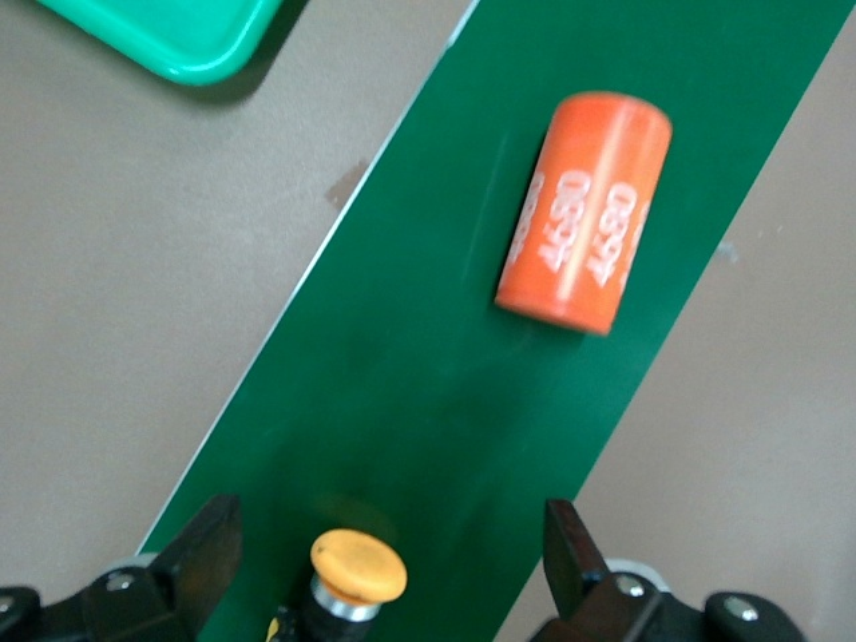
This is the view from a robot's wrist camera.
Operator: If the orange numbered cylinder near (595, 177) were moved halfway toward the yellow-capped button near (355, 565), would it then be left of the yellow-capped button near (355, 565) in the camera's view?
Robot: no
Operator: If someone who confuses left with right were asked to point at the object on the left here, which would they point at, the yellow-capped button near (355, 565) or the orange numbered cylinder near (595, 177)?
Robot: the orange numbered cylinder
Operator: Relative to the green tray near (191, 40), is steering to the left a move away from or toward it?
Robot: toward
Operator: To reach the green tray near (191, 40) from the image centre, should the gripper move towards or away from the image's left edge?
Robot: towards
